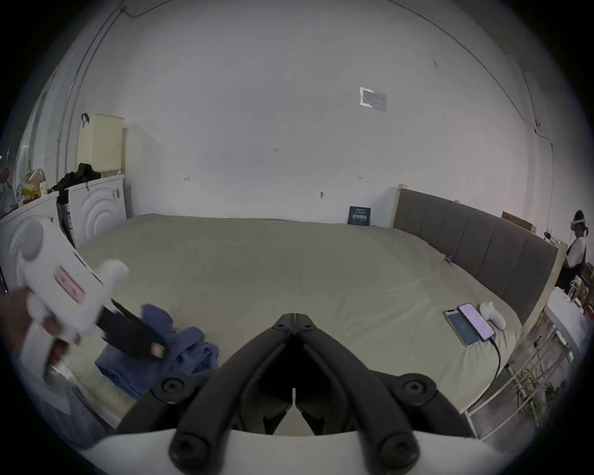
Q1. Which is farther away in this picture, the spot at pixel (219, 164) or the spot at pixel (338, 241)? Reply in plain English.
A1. Comparing how far the spot at pixel (219, 164) and the spot at pixel (338, 241) are from the camera, the farther is the spot at pixel (219, 164).

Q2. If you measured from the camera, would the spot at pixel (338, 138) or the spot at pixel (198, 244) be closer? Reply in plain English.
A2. Checking the spot at pixel (338, 138) against the spot at pixel (198, 244), the one with less depth is the spot at pixel (198, 244).

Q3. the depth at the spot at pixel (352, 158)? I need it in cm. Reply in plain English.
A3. The spot at pixel (352, 158) lies at roughly 109.8 cm from the camera.

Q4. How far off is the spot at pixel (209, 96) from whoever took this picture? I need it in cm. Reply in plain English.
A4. The range from the camera to the spot at pixel (209, 96) is 86.3 cm.

